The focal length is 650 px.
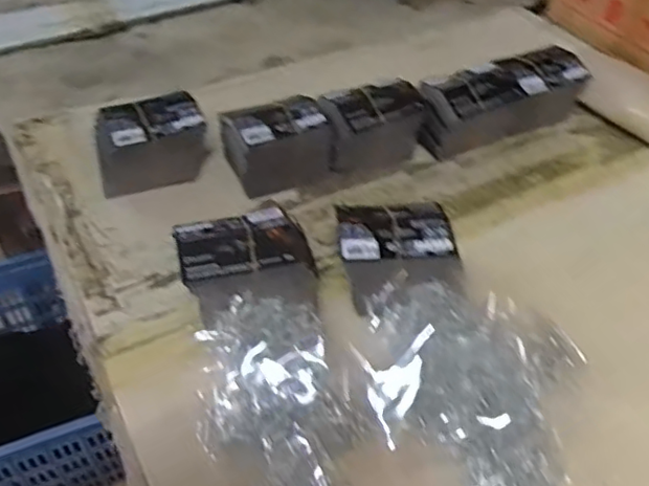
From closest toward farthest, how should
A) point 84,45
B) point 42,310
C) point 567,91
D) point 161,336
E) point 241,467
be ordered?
point 241,467
point 161,336
point 567,91
point 84,45
point 42,310

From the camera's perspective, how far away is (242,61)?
0.928 meters

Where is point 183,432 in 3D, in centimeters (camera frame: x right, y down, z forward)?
(-10.8, 14.4, 49.8)

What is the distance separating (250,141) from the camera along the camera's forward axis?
668mm

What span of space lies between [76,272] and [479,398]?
1.263 ft

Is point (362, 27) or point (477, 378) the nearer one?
point (477, 378)

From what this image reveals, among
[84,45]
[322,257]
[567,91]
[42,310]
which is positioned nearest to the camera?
[322,257]

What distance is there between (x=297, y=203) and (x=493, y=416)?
11.91 inches

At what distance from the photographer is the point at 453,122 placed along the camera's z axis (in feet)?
2.368

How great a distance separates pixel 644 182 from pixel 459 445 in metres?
0.412

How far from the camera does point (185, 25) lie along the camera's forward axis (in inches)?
39.20

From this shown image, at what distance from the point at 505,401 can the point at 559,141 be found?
39.6 centimetres

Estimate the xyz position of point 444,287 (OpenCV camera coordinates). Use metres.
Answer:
(0.100, 0.037, 0.543)

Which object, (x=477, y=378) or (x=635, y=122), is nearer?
(x=477, y=378)

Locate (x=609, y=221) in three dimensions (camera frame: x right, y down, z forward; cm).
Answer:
(29.3, -2.2, 66.9)

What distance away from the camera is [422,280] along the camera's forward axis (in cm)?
54.4

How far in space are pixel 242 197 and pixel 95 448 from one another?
22.69 inches

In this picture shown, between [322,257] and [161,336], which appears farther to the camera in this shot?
[322,257]

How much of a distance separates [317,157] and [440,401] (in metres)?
0.306

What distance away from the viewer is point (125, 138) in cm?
65.6

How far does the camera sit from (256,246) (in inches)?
21.55

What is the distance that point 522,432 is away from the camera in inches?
19.21

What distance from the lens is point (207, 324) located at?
53.0 centimetres
